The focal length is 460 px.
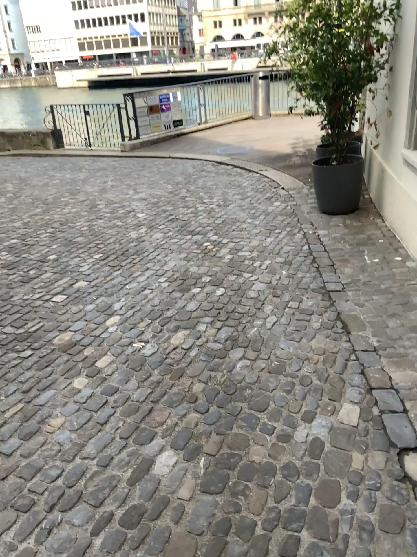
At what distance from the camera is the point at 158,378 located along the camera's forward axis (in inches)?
99.6

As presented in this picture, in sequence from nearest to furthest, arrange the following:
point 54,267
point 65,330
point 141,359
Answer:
point 141,359 < point 65,330 < point 54,267

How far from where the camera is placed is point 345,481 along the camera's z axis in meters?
1.83

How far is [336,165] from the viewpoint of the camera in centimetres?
482

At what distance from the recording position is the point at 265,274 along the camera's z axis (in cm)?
377

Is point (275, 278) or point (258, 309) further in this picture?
point (275, 278)

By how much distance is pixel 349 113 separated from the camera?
461cm

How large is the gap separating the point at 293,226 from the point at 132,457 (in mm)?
3337

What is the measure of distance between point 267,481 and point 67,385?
4.02 feet

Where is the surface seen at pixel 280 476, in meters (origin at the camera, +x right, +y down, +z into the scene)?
(0.29, 0.83, 1.87)

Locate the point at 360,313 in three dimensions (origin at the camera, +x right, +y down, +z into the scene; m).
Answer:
(1.01, 0.27, 3.06)

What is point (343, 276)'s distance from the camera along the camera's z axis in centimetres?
363

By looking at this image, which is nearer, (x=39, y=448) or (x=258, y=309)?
(x=39, y=448)

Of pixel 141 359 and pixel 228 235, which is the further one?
pixel 228 235

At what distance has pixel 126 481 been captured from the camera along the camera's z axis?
1.89 meters

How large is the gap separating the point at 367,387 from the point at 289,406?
44 cm

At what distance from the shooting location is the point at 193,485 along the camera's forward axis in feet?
6.08

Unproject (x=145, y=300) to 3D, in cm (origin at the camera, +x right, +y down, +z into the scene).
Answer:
(-46, 21, 344)

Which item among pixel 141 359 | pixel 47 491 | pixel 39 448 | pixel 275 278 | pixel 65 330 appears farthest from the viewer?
pixel 275 278

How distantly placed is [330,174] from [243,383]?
10.0ft

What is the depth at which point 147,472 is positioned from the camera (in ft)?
6.33

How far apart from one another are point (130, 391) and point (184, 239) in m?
2.42

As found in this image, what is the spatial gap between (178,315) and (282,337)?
75 cm
